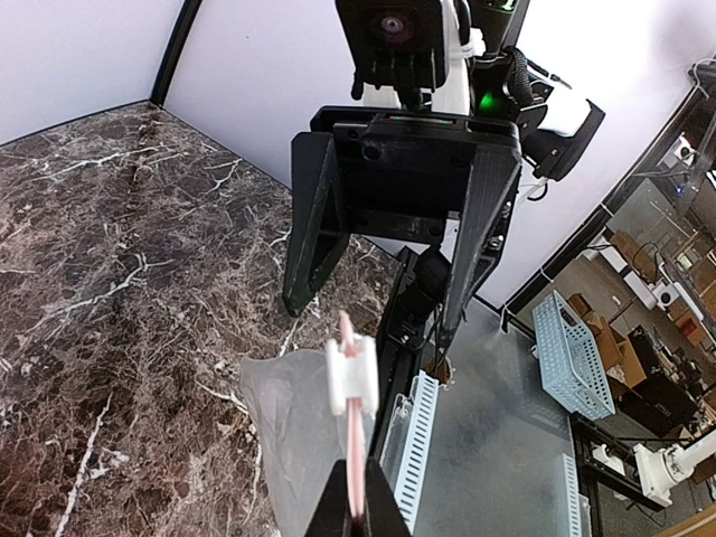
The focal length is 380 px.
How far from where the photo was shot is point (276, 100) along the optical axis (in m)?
0.779

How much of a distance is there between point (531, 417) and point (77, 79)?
3.612 feet

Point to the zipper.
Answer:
(352, 453)

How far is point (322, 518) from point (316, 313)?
20.05 inches

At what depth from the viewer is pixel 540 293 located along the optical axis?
86.7cm

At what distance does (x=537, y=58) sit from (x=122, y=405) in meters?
0.842

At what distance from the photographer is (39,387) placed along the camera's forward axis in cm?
28.2

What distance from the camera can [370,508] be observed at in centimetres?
6.7

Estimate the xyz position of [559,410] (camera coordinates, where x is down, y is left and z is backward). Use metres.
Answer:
(0.307, -0.464, -0.718)

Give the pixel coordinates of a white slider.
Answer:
(350,378)

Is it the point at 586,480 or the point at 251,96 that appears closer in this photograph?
the point at 586,480

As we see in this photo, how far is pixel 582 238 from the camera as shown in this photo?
0.716 meters

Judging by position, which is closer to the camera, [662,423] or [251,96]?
[251,96]

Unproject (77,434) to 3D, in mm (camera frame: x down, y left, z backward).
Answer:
(156, 257, -277)

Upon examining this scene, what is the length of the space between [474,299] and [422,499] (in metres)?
0.535

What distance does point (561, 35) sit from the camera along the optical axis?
55.5cm

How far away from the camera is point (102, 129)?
609 millimetres

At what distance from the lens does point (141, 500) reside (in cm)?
27.1

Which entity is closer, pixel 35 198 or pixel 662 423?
pixel 35 198
